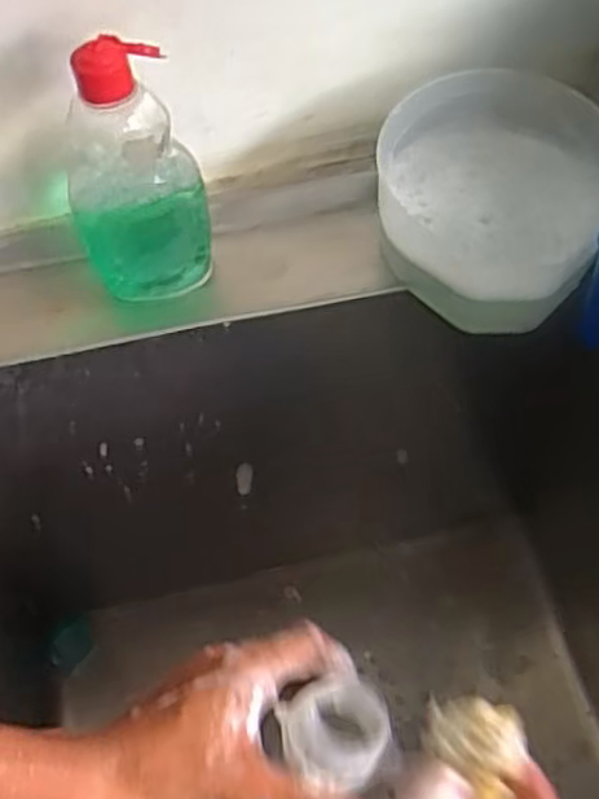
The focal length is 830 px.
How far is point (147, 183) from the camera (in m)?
0.431
